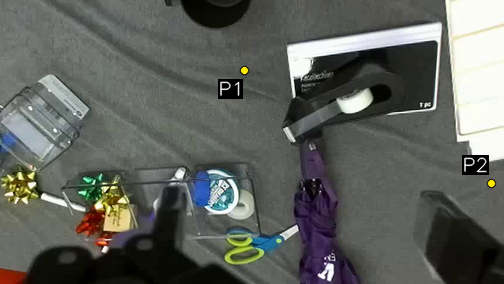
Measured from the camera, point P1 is 647 mm away.
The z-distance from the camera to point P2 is 719 mm.
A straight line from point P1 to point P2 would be 437 mm long.
